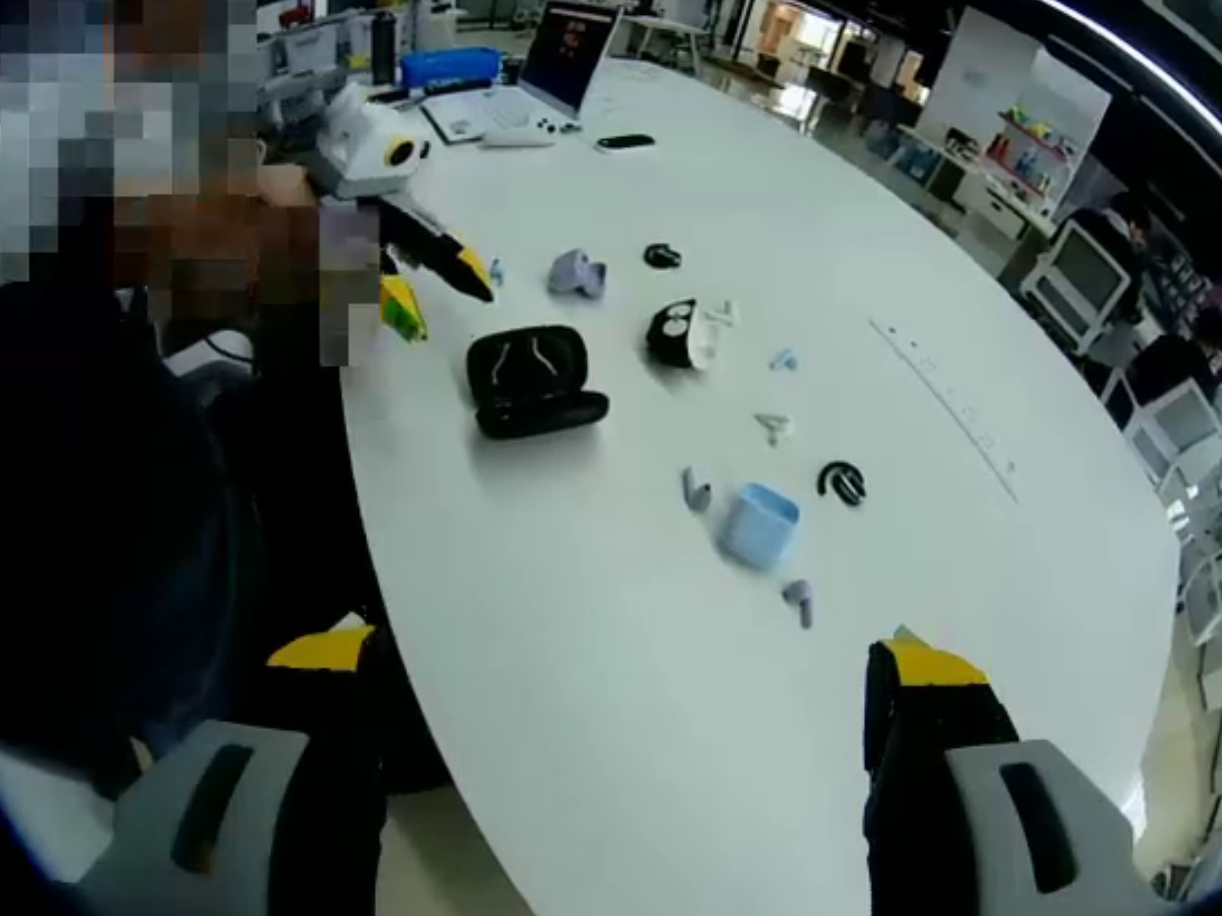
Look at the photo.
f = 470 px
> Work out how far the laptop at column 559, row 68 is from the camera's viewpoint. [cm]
73.6 cm
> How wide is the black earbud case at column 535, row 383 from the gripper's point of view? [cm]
8.7 cm
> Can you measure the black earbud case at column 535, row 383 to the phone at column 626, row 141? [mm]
588 mm
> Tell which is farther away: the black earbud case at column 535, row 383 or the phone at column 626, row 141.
The phone
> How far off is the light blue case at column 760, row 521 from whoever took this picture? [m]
0.295 m
